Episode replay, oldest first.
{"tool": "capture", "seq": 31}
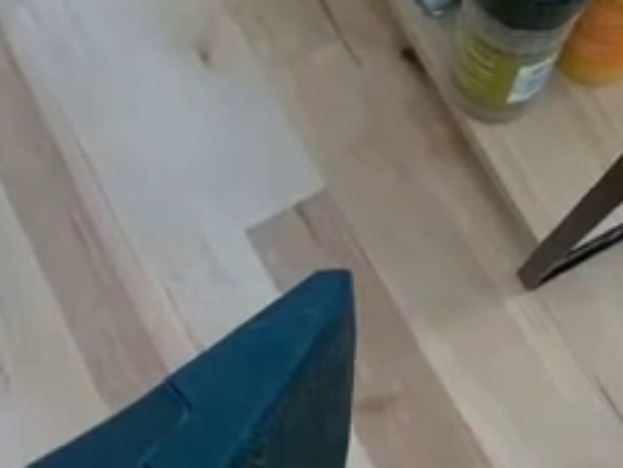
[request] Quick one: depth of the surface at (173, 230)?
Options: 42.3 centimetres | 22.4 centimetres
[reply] 42.3 centimetres
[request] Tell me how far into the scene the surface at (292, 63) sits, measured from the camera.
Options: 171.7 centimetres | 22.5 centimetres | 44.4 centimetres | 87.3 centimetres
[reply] 44.4 centimetres
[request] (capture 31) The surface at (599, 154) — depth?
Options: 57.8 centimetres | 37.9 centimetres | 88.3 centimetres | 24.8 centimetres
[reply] 37.9 centimetres
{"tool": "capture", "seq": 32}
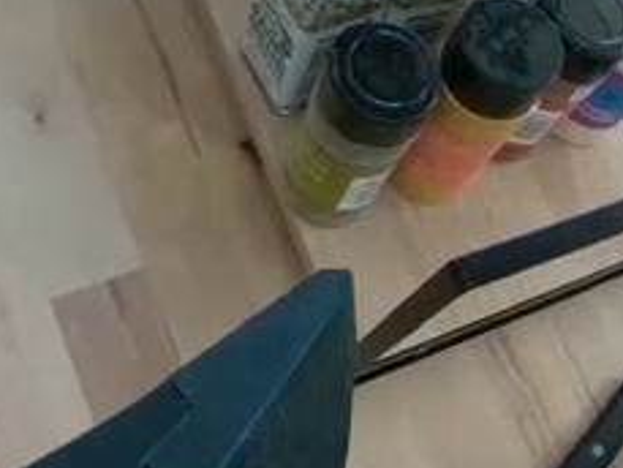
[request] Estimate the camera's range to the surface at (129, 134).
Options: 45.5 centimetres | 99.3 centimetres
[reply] 45.5 centimetres
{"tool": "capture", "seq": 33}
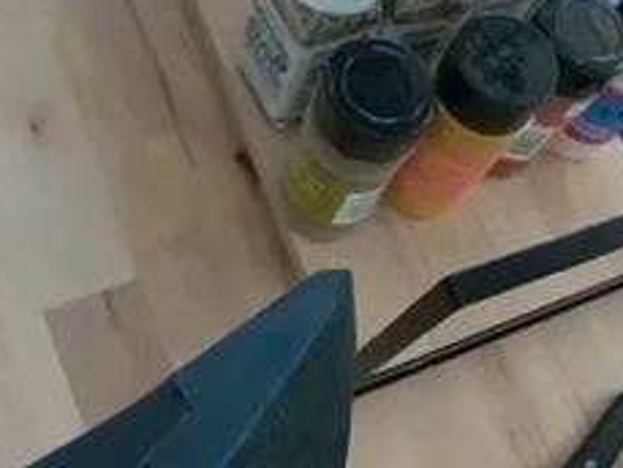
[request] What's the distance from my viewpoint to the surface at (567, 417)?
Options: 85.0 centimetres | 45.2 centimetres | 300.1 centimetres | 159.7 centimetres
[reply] 45.2 centimetres
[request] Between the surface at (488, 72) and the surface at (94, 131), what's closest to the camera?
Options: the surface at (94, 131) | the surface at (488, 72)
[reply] the surface at (488, 72)
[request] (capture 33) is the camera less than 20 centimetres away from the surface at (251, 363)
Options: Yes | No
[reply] Yes
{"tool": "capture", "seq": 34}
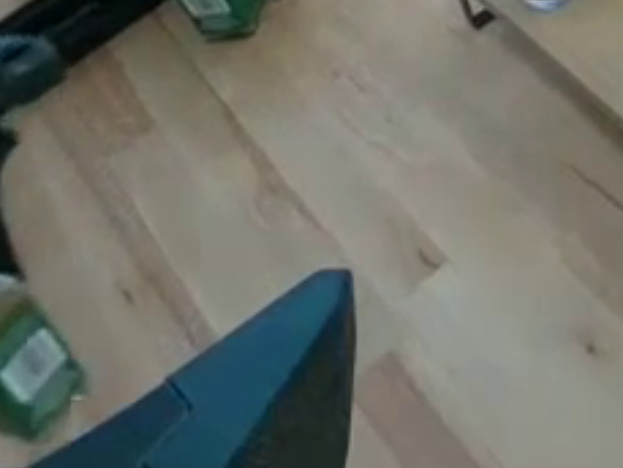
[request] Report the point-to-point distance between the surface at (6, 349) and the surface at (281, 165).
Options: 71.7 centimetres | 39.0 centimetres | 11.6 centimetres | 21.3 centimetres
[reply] 21.3 centimetres
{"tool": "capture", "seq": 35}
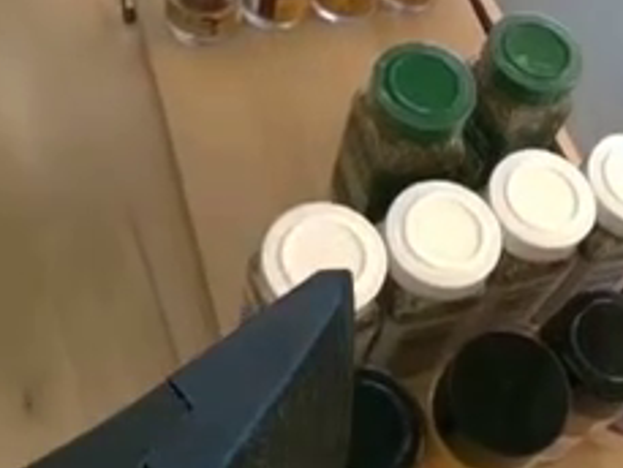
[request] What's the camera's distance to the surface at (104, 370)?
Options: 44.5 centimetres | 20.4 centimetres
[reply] 44.5 centimetres
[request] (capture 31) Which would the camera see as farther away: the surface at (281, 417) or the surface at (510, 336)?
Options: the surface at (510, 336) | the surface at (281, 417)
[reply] the surface at (510, 336)
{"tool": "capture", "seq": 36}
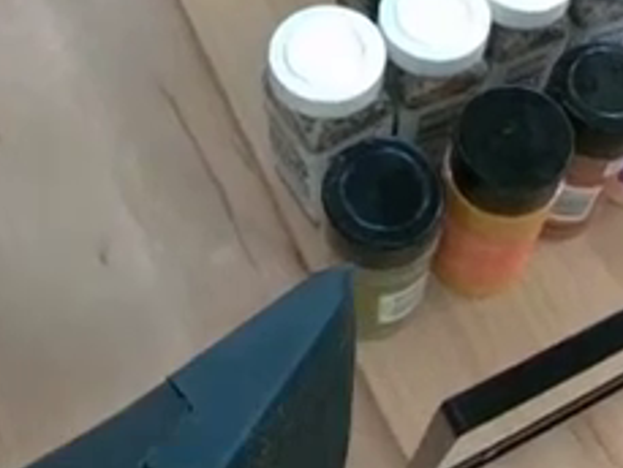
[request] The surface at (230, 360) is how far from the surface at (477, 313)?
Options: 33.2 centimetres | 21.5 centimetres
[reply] 33.2 centimetres
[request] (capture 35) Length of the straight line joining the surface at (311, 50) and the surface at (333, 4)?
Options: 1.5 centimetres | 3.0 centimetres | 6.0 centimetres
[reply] 3.0 centimetres
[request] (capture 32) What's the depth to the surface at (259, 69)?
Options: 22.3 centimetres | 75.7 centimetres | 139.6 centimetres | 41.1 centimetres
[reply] 41.1 centimetres
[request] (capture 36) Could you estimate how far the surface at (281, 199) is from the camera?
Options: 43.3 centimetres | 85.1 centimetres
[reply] 43.3 centimetres
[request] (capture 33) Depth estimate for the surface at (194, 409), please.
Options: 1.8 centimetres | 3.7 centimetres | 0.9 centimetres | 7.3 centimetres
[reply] 7.3 centimetres
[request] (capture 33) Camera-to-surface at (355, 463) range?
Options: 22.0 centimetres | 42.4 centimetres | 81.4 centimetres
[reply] 42.4 centimetres
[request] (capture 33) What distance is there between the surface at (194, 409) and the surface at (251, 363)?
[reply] 1.0 centimetres
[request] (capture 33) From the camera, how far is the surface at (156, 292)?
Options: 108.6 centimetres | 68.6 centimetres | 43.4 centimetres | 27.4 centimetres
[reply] 43.4 centimetres
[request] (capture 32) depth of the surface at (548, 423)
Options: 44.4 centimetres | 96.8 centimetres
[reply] 44.4 centimetres
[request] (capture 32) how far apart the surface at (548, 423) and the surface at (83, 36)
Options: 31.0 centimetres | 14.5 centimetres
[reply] 31.0 centimetres
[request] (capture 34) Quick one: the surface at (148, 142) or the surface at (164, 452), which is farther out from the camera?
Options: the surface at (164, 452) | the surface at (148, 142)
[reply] the surface at (148, 142)
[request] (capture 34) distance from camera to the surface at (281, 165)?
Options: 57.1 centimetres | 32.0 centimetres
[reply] 57.1 centimetres
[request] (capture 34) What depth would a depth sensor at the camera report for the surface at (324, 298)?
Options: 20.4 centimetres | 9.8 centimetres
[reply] 9.8 centimetres
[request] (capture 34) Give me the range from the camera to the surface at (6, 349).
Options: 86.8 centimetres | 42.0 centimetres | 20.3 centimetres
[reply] 42.0 centimetres
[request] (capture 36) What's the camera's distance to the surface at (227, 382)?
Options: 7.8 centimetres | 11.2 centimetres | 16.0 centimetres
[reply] 7.8 centimetres
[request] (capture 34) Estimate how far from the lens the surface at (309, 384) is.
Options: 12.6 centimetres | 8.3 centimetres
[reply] 8.3 centimetres
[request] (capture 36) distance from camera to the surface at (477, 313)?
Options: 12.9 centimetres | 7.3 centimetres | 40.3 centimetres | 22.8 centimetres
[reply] 40.3 centimetres
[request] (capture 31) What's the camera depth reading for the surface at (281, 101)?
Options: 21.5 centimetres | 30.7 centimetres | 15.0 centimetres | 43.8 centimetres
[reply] 43.8 centimetres
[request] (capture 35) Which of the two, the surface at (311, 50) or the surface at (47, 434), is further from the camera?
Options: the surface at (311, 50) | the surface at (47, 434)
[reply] the surface at (311, 50)
